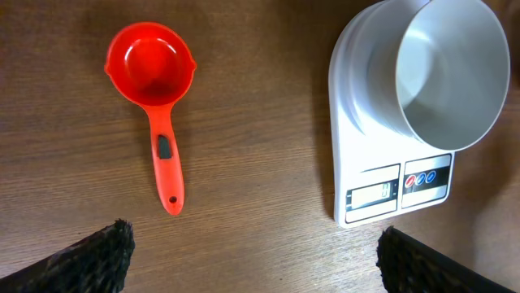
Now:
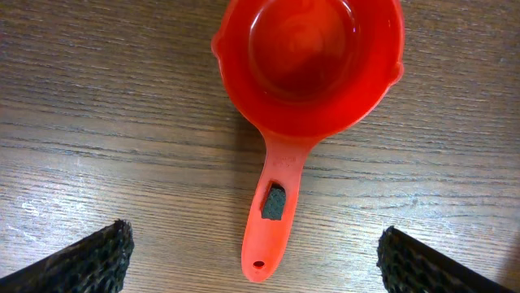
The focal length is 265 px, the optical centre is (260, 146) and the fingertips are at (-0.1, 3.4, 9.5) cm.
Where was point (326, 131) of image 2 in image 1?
[175, 98]
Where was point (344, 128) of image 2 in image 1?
[182, 94]
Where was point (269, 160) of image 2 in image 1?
[152, 123]
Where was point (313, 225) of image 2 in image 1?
[197, 165]
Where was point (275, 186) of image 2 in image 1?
[160, 136]
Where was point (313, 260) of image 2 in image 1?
[206, 189]
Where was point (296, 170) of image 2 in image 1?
[168, 123]
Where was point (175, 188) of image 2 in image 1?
[106, 164]
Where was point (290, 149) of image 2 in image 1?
[160, 113]
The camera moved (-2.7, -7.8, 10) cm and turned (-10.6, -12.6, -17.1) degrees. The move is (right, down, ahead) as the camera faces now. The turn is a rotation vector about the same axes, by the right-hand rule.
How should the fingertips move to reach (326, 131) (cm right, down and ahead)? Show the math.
Match in image 1: (175, 98)
Lens distortion: small
Corrected for the turn = (175, 98) rotated by (10.6, 12.6, 17.1) degrees = (258, 33)
Disparity in y = 33 - 131 = -98 px
Pixels from centre = 33 - 146 = -113 px
Depth = (focal length × move down - pixels from centre × move ahead) / disparity = (265 × (-7.8) - (-113) × 10) / (-98) = (-2067 - (-1130)) / (-98) = -937 / (-98) = 9.6 cm
Right of the camera = (x - centre x) × depth / focal length = (326 - 260) × 9.6 / 265 = 2.4 cm
Down from the camera = (y - centre y) × depth / focal length = (131 - 146) × 9.6 / 265 = -0.5 cm
From the fingertips = (right, down, depth) - fingertips = (2.4, -0.5, 9.6) - (-0.1, 3.4, 9.5) = (2.5, -3.9, 0.1) cm
Is that point where the fingertips would close? no
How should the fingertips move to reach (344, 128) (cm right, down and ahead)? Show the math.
Match in image 1: (182, 94)
Lens distortion: small
Corrected for the turn = (182, 94) rotated by (10.6, 12.6, 17.1) degrees = (265, 31)
Disparity in y = 31 - 128 = -97 px
Pixels from centre = 31 - 146 = -115 px
Depth = (focal length × move down - pixels from centre × move ahead) / disparity = (265 × (-7.8) - (-115) × 10) / (-97) = (-2067 - (-1150)) / (-97) = -917 / (-97) = 9.5 cm
Right of the camera = (x - centre x) × depth / focal length = (344 - 260) × 9.5 / 265 = 3.0 cm
Down from the camera = (y - centre y) × depth / focal length = (128 - 146) × 9.5 / 265 = -0.6 cm
From the fingertips = (right, down, depth) - fingertips = (3.0, -0.6, 9.5) - (-0.1, 3.4, 9.5) = (3.1, -4.0, 0.0) cm
Is that point where the fingertips would close? no
